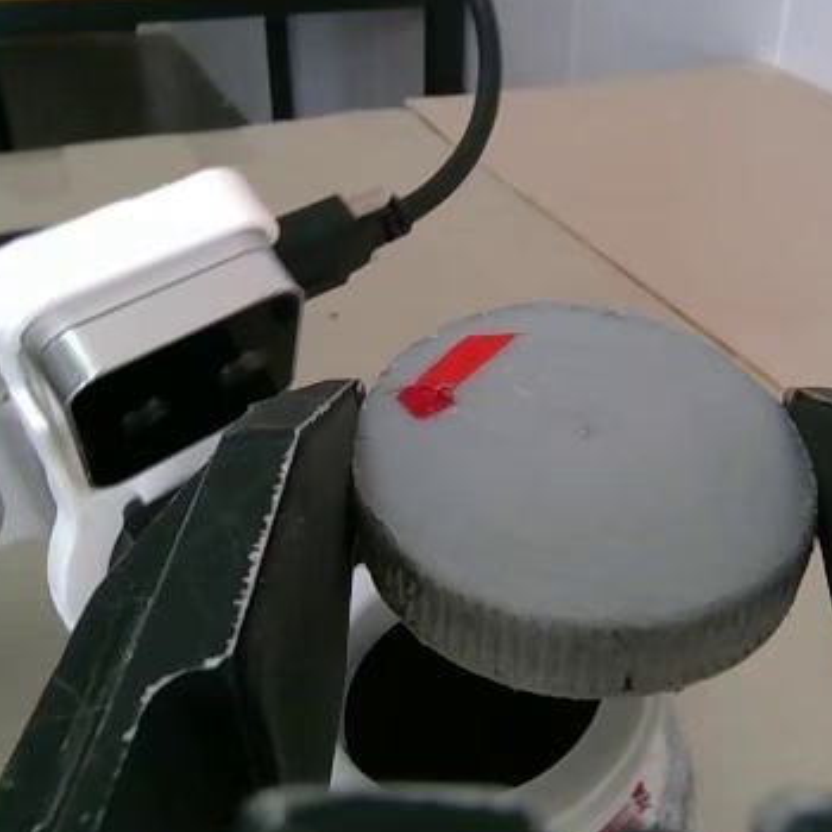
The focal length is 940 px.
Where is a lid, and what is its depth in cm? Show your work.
Position in the image: (581, 486)
Edge pixels: (353, 470), (815, 536)
Size in pixels = sqrt((815 - 353)^2 + (536 - 470)^2) = 467 px
Actual size ≈ 4.4 cm
Distance = focal length * actual size / size in pixels = 940 * 4.4 / 467 = 8.9 cm
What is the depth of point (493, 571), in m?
0.084
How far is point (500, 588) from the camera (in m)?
0.083
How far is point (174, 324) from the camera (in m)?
0.152
